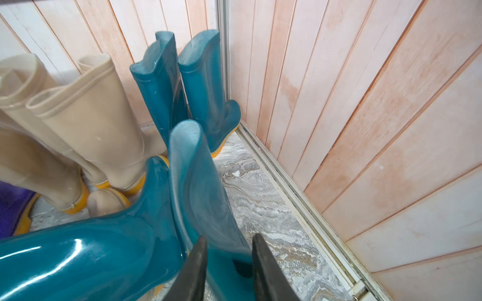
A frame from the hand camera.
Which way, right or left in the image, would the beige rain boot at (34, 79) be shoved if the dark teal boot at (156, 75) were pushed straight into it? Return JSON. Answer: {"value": "left"}
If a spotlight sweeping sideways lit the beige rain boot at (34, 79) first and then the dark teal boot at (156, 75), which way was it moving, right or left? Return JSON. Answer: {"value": "right"}
